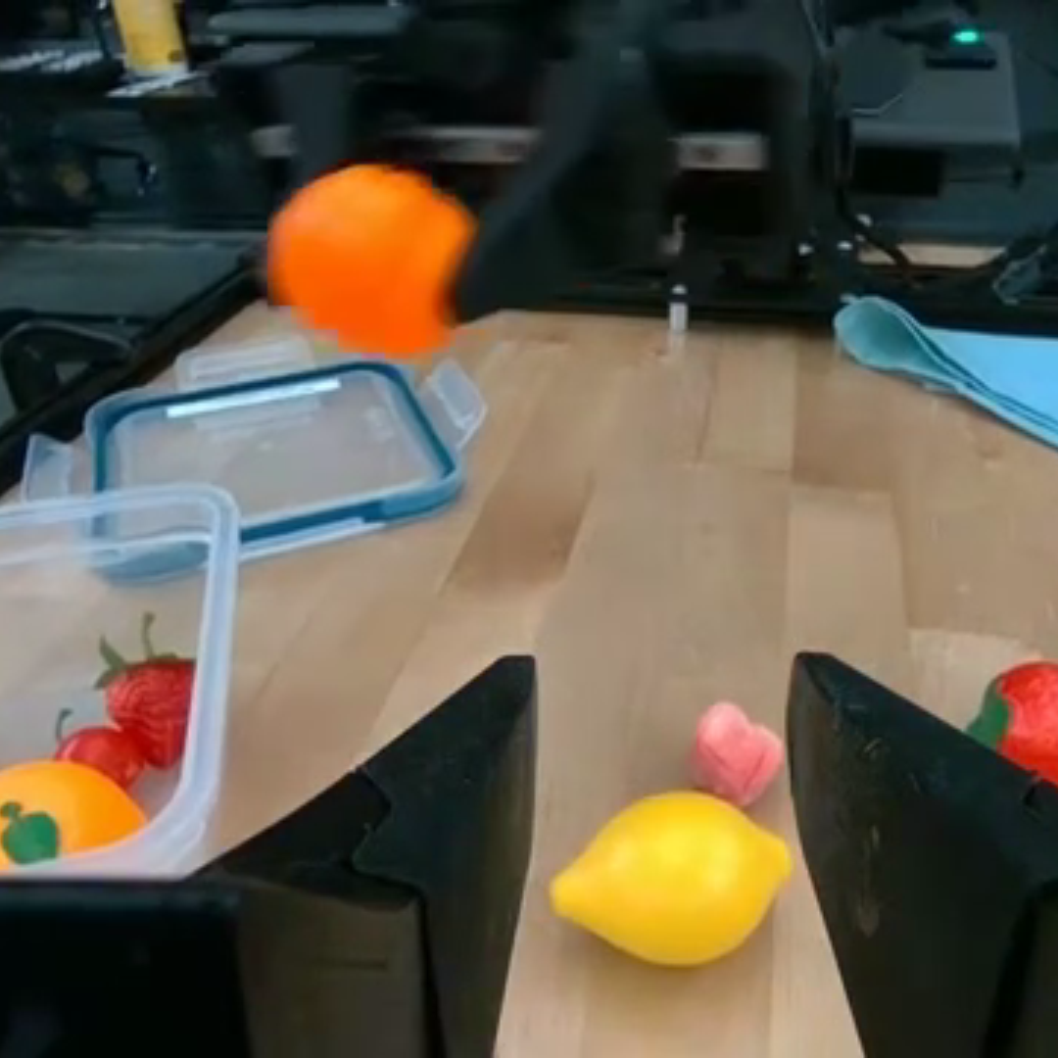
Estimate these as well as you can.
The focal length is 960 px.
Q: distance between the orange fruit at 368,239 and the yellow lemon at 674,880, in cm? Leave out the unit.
17.3
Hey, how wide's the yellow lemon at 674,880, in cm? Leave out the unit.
4.5
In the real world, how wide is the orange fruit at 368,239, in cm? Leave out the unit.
4.7
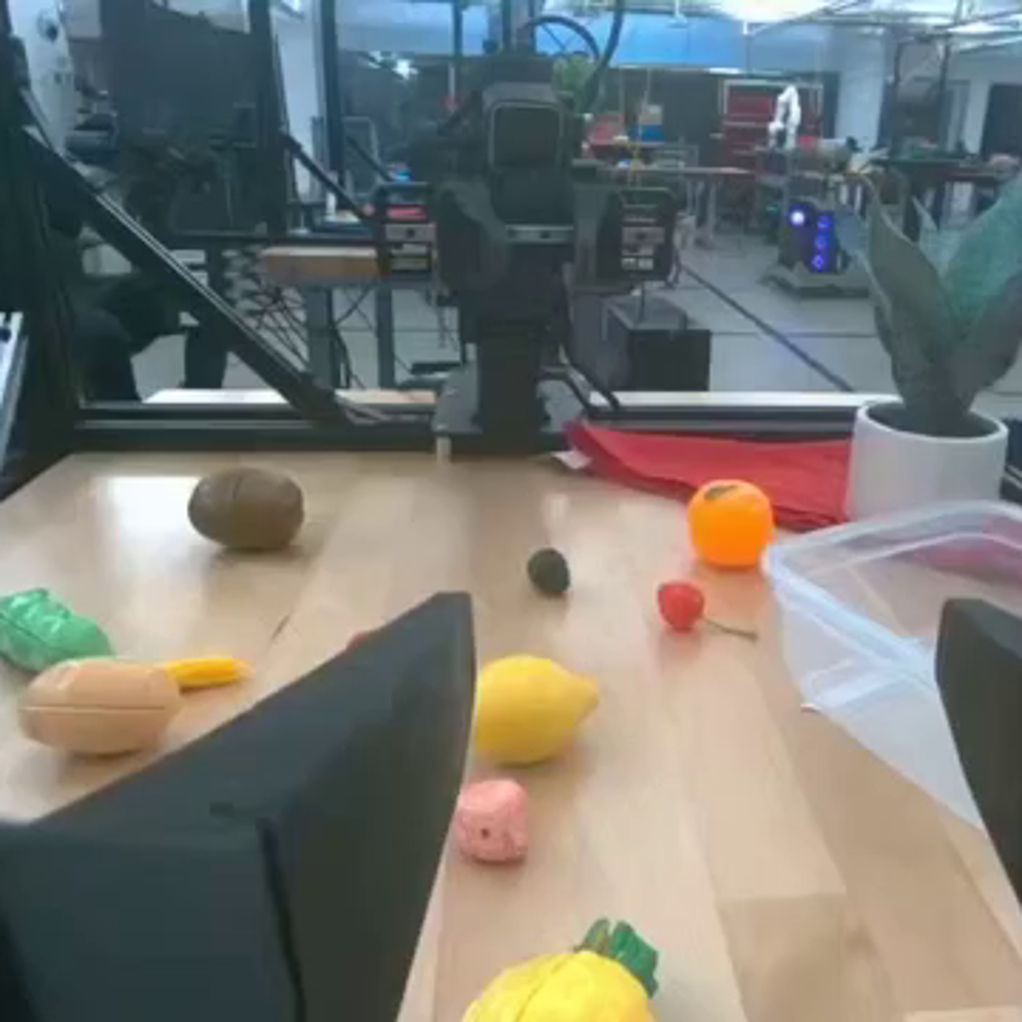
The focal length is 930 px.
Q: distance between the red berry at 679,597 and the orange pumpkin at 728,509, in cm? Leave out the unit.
8.5
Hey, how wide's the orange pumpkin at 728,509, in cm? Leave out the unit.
4.9
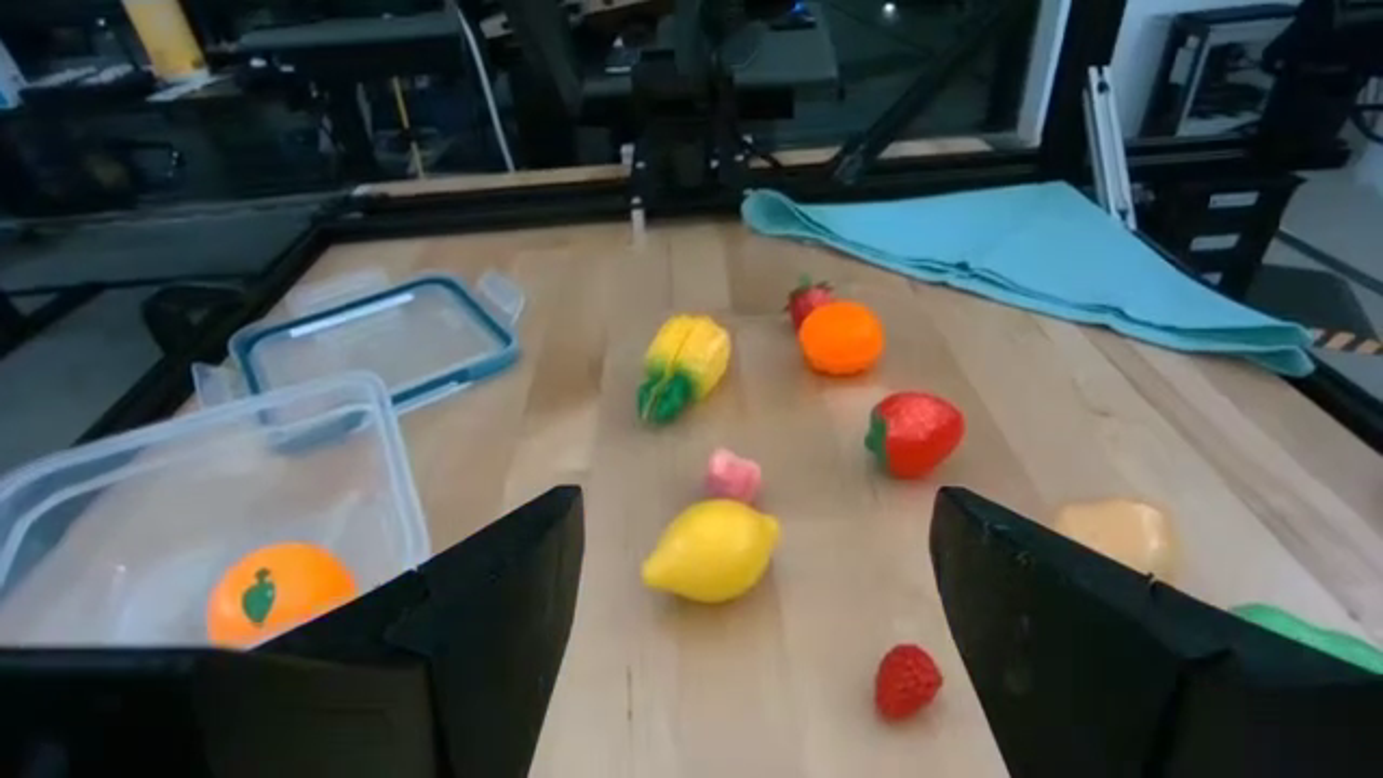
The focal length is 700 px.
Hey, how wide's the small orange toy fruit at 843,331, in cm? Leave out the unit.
5.3
